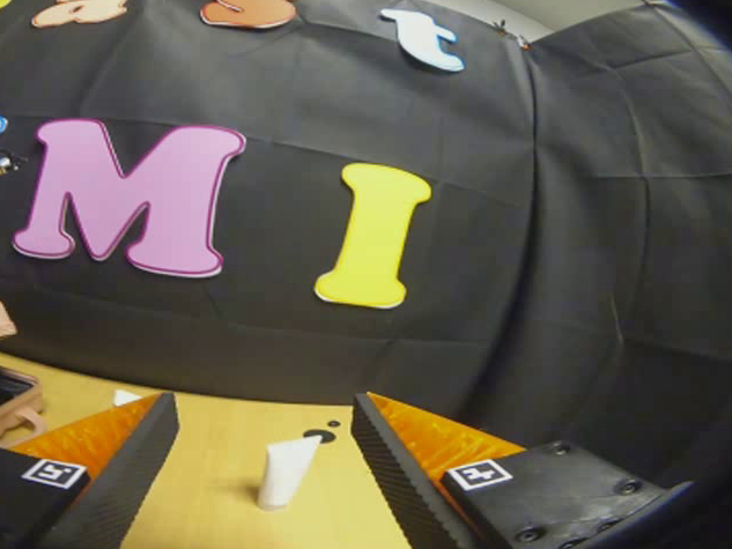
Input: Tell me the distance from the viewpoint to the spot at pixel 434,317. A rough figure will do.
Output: approximately 686 millimeters
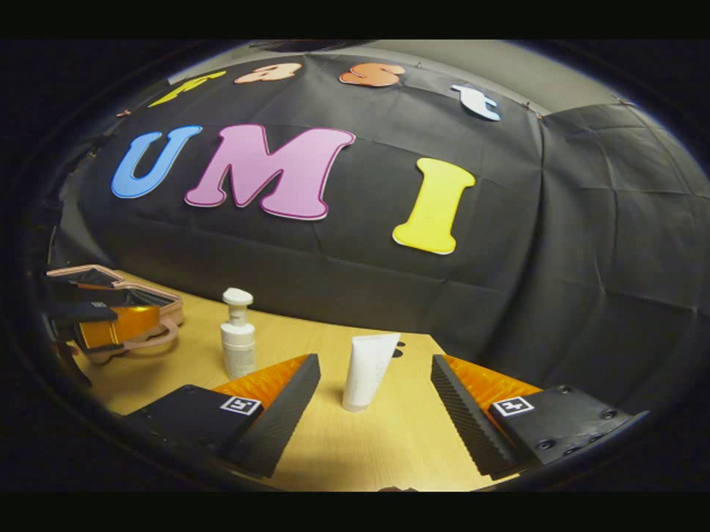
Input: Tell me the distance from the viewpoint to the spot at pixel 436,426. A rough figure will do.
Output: approximately 220 millimeters
